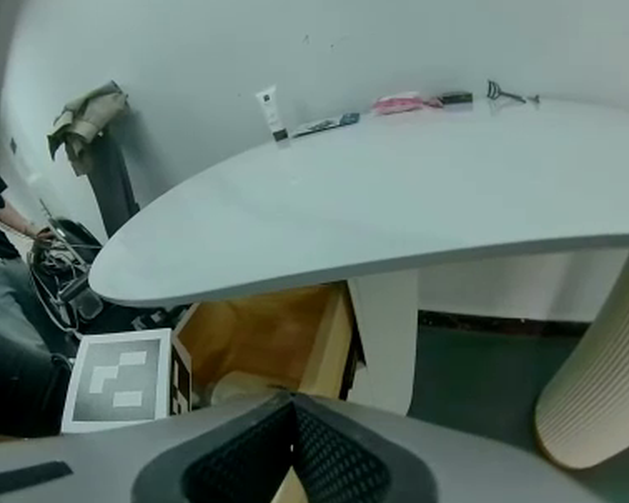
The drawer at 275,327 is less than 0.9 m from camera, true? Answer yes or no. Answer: yes
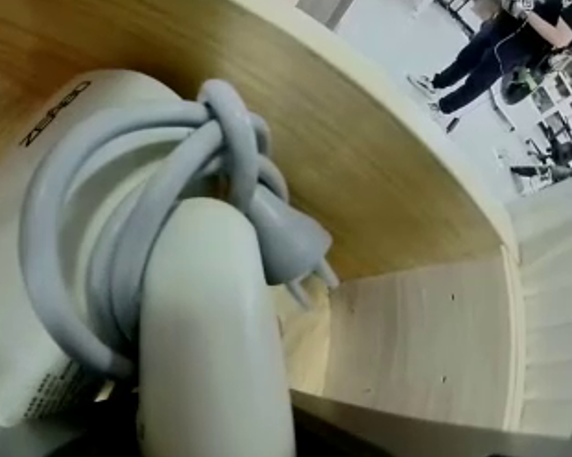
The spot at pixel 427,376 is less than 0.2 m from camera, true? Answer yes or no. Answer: yes
